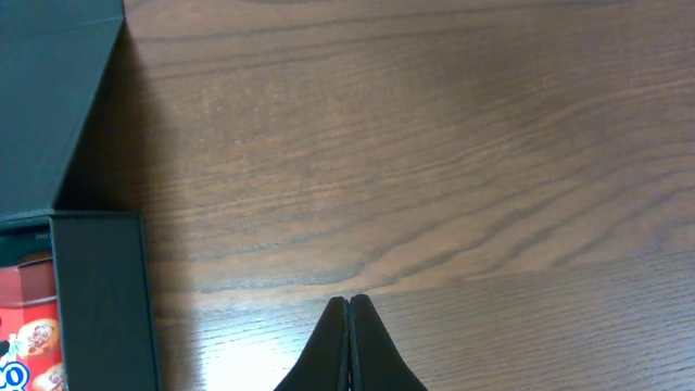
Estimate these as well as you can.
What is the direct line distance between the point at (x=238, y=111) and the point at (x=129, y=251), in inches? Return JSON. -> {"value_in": 5.2}
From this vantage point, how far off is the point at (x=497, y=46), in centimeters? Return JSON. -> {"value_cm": 27.0}
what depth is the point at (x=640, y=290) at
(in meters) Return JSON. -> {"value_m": 0.254}
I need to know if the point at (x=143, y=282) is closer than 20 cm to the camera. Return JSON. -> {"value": false}
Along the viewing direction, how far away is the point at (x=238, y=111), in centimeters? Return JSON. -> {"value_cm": 28.1}
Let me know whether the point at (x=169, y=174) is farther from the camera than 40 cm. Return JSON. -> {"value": false}
